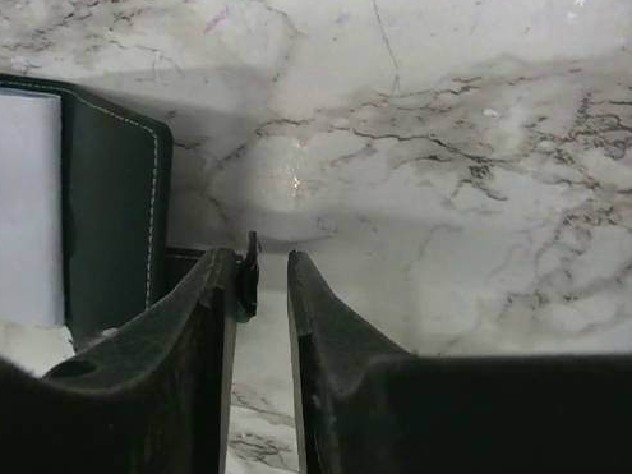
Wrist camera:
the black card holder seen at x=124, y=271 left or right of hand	Left
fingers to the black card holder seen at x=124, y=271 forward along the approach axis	0.9 in
